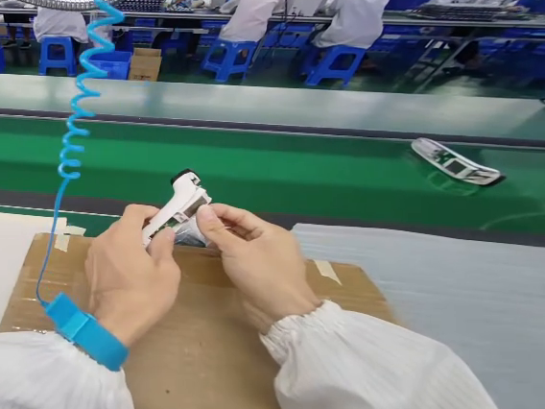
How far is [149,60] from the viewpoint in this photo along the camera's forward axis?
2491 mm

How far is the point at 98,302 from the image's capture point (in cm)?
21.3

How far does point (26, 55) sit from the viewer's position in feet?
11.310

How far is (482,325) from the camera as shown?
463mm

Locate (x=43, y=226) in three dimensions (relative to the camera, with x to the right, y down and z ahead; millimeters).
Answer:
(-244, 50, 309)

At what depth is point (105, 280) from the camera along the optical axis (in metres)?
0.219

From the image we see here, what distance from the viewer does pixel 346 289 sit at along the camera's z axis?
43.0 centimetres

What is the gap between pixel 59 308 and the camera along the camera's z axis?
18.1 cm

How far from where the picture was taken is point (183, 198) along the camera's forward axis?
0.293 metres

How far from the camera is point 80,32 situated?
2.400 meters
